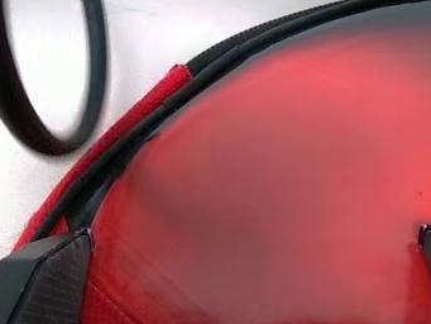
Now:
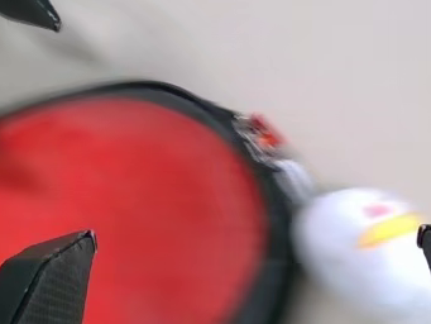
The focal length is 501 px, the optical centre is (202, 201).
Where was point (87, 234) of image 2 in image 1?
on the gripper
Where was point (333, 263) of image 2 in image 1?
out of view
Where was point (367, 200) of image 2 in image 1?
out of view
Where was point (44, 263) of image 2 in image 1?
on the gripper
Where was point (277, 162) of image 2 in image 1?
out of view
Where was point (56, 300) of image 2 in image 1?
on the gripper
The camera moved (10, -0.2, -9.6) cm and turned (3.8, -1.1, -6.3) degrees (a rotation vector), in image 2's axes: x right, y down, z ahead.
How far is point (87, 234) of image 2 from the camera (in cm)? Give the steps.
Same point in image 1: it moves with the camera, so can't triangulate
Depth by eye ≈ 10.3 cm
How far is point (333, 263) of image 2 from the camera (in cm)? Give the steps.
Same point in image 1: out of view, so can't triangulate
Depth by eye ≈ 20.3 cm
